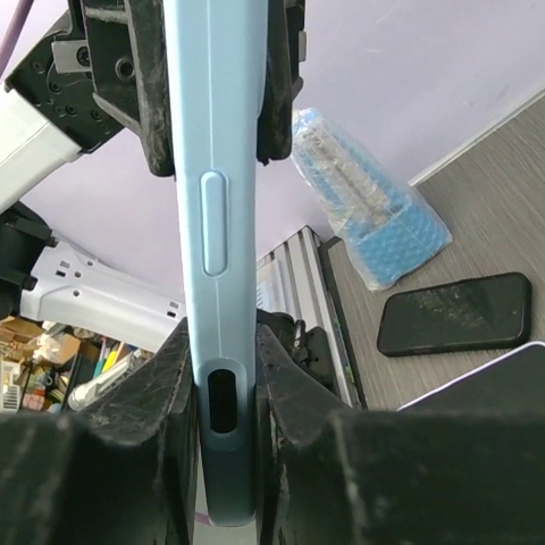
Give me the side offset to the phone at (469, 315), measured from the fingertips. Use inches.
Right: 8.9 in
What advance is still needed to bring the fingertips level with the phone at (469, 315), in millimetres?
186 mm
